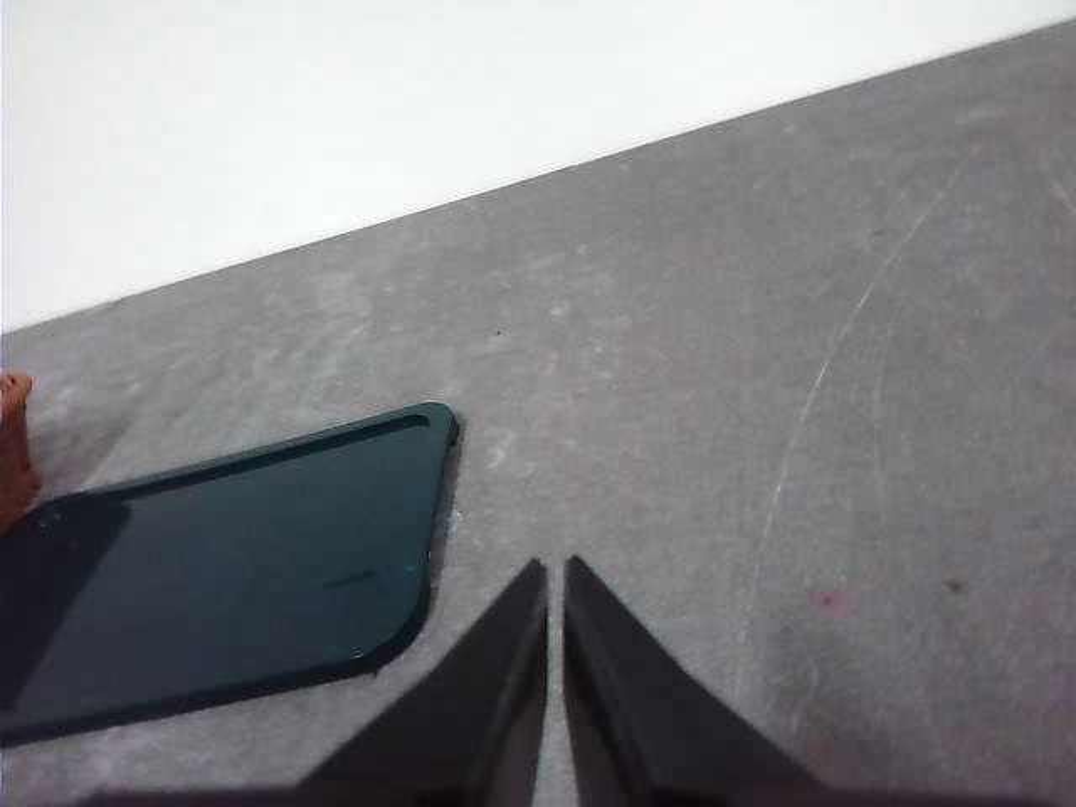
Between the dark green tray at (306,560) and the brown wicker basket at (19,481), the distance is 0.243m.
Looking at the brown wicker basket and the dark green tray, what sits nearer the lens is the dark green tray.
